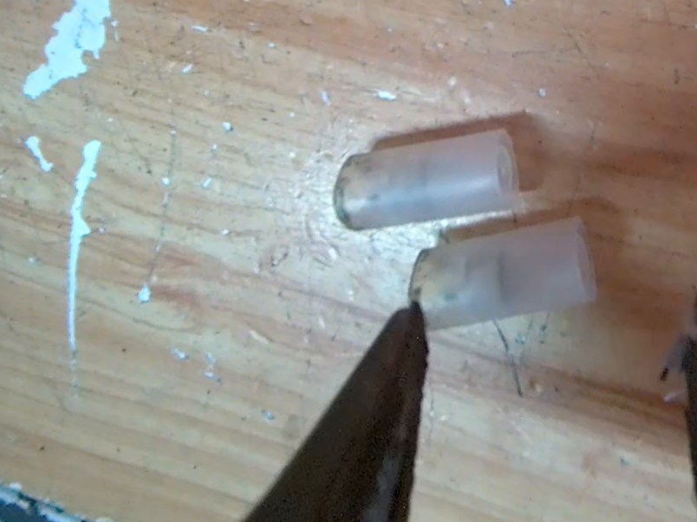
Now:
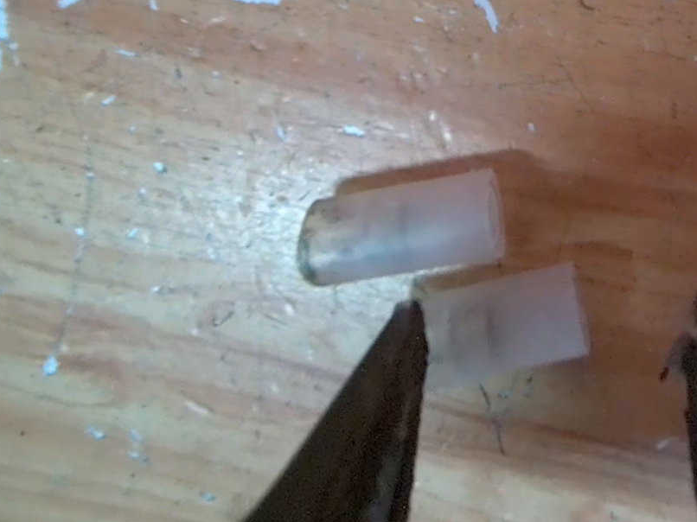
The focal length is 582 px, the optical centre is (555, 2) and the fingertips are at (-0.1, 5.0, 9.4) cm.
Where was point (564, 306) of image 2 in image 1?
[573, 258]
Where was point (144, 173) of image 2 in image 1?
[215, 131]
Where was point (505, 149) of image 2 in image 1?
[518, 112]
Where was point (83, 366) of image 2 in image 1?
[169, 295]
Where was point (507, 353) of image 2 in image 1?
[519, 299]
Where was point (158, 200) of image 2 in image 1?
[226, 154]
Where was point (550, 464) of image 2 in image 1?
[563, 407]
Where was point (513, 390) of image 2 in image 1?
[528, 336]
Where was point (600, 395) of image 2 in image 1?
[609, 344]
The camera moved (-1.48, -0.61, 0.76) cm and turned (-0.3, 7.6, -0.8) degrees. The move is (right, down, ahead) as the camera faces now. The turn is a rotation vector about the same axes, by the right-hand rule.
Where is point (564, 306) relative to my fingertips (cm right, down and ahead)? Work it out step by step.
Match in image 1: (573, 258)
Lens distortion: small
Corrected for the turn = (573, 258) rotated by (0.3, -7.6, 0.8) degrees = (492, 255)
Shift in x = 492 - 564 = -72 px
Pixels from centre = 492 - 555 = -63 px
Depth = (focal length * move right - pixels from centre * move ahead) / shift = (582 * (-1.48) - (-63) * 0.76) / (-72) = (-861.36 - (-47.88)) / (-72) = -813.48 / (-72) = 11.3 cm
Right of the camera: about 0.2 cm
Down from the camera: about 5.5 cm
From the fingertips = (right, down, depth) - fingertips = (0.2, 5.5, 11.3) - (-0.1, 5.0, 9.4) = (0.3, 0.5, 1.9) cm
Between the fingers? maybe
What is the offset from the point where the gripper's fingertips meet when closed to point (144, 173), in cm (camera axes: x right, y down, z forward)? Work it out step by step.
Match in image 1: (215, 131)
Lens distortion: small
Corrected for the turn = (215, 131) rotated by (0.3, -7.6, 0.8) degrees = (101, 134)
Shift in x = 101 - 144 = -43 px
Pixels from centre = 101 - 555 = -454 px
Depth = (focal length * move right - pixels from centre * move ahead) / shift = (582 * (-1.48) - (-454) * 0.76) / (-43) = (-861.36 - (-345.04)) / (-43) = -516.32 / (-43) = 12.0 cm
Right of the camera: about -8.5 cm
Down from the camera: about 3.3 cm
From the fingertips = (right, down, depth) - fingertips = (-8.5, 3.3, 12.0) - (-0.1, 5.0, 9.4) = (-8.4, -1.7, 2.6) cm
Between the fingers? no
